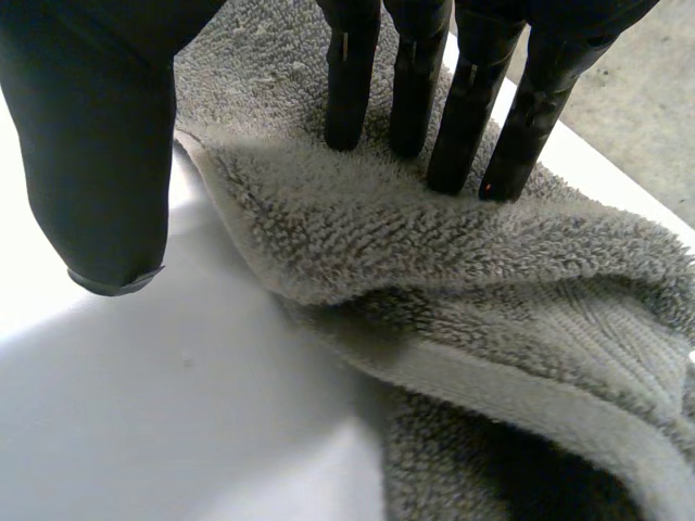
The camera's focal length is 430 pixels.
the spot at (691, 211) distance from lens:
55cm
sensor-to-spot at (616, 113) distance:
57cm
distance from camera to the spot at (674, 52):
51cm
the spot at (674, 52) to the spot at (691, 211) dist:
20cm
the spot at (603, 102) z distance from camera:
57cm
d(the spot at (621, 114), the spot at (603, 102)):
3cm
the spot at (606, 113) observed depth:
57cm
